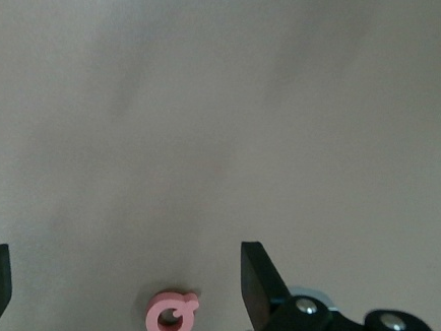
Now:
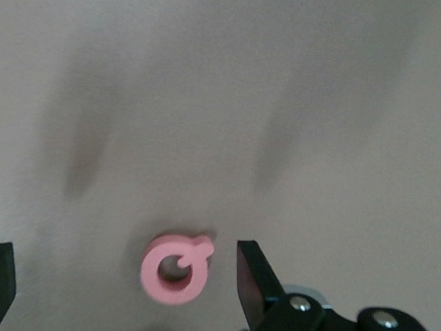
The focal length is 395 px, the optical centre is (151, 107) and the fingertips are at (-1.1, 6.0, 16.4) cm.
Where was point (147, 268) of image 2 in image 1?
[150, 316]
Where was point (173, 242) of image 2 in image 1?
[170, 298]
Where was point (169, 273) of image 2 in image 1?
[165, 319]
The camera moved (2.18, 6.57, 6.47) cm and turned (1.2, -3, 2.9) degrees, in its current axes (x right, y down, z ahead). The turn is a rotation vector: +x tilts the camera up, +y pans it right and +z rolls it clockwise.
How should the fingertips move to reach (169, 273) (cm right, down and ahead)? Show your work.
In image 1: (165, 319)
Lens distortion: small
Corrected for the turn = (165, 319) rotated by (-1.2, 3, -2.9) degrees = (197, 329)
Disparity in y = 329 - 273 = 56 px
Pixels from centre = 329 - 107 = 222 px
Depth = (focal length * move down - pixels from centre * move ahead) / disparity = (395 * 6.57 - 222 * 6.47) / 56 = (2595.15 - 1436.34) / 56 = 1158.81 / 56 = 20.7 cm
Right of the camera = (x - centre x) * depth / focal length = (169 - 151) * 20.7 / 395 = 0.9 cm
Down from the camera = (y - centre y) * depth / focal length = (273 - 107) * 20.7 / 395 = 8.7 cm
Offset = (right, down, depth) - fingertips = (0.9, 8.7, 20.7) - (-1.1, 6.0, 16.4) = (2.0, 2.7, 4.3) cm
Between the fingers? no
